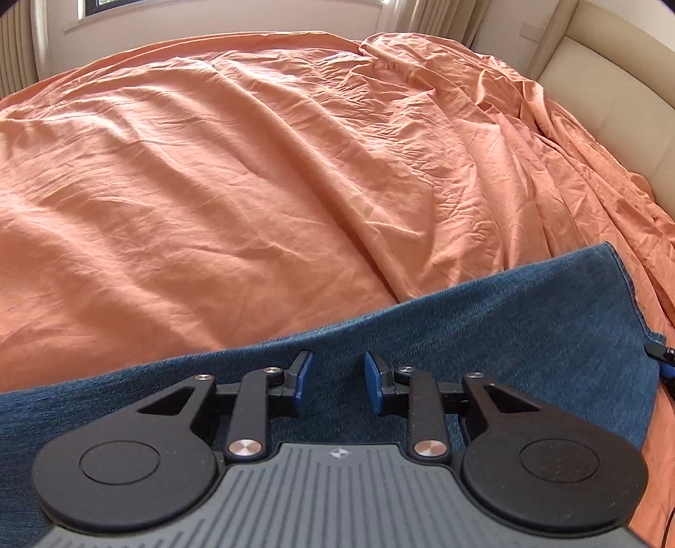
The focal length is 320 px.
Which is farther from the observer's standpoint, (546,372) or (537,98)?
(537,98)

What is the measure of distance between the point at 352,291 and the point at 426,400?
12.3 cm

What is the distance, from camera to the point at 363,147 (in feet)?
0.943

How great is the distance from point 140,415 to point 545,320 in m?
0.250

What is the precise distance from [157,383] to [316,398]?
75mm

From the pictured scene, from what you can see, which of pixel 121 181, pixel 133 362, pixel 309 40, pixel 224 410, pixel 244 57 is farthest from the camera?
pixel 309 40

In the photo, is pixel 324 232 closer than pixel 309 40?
Yes

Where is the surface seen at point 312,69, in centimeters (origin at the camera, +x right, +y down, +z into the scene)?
(-4.3, -35.6, 44.3)

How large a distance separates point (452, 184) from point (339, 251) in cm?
15.9

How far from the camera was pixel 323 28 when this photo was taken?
114.0 centimetres

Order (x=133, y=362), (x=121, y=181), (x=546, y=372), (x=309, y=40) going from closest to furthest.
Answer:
1. (x=133, y=362)
2. (x=546, y=372)
3. (x=121, y=181)
4. (x=309, y=40)

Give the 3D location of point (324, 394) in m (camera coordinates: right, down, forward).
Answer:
(-0.006, 0.053, 0.141)

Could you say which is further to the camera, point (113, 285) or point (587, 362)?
point (587, 362)

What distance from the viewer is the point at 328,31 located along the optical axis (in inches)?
45.67

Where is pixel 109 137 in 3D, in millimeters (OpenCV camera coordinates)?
(-251, -158, 252)

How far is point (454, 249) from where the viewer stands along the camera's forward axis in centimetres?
24.4

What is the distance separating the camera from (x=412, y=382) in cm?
9.6

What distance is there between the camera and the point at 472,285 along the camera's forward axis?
19.2 cm

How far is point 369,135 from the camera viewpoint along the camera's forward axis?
32.7cm

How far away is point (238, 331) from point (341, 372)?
0.208 ft

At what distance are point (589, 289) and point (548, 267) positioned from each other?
0.231 feet

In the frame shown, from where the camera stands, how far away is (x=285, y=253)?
0.206 meters

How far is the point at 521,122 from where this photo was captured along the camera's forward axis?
18.62 inches
